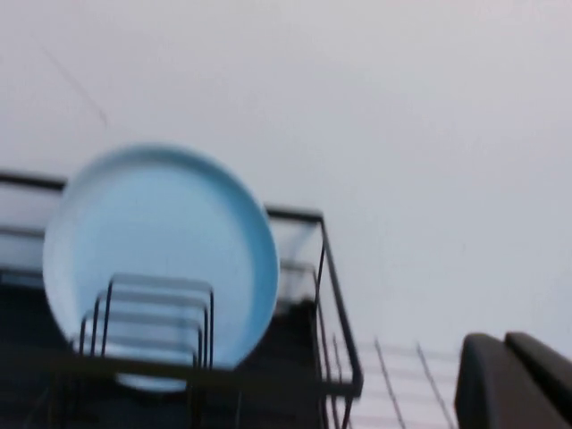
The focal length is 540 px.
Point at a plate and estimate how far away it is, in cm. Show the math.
Pixel: (154, 219)
Opposite edges: (45, 241), (278, 265)
Apparent size = √((278 − 45)² + (265 − 241)²) = 234 px
Real size ≈ 19.6 cm
Depth = focal length × real size ÷ apparent size = 540 × 19.6 ÷ 234 = 45.2 cm
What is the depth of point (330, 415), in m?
0.467
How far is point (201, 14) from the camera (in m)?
0.484
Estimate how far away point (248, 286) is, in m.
0.487
